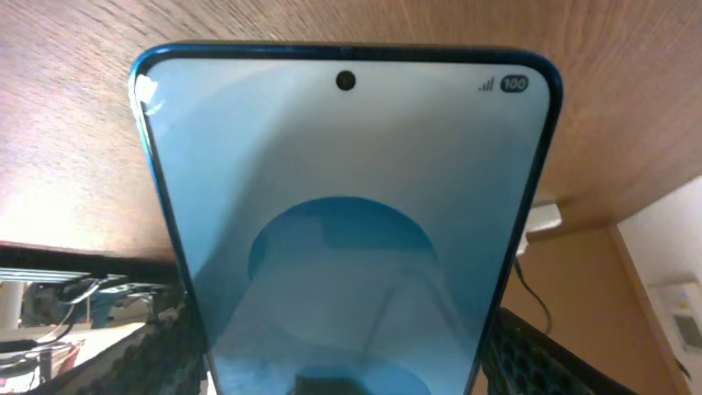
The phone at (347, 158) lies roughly 2 inches from the fingertips.
